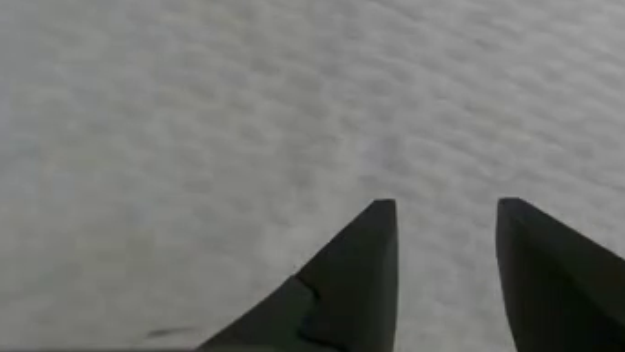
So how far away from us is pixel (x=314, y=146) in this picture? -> 14.0 cm or so.
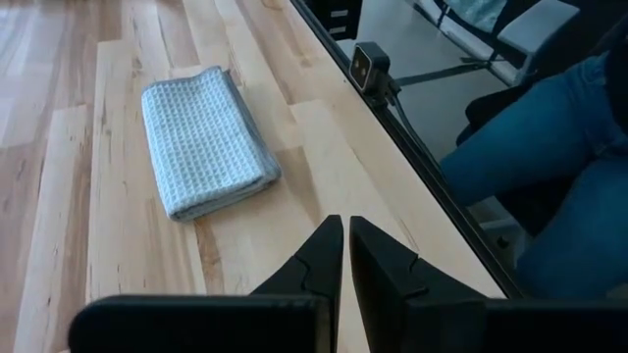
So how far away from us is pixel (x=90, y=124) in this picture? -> 35.9 cm or so.
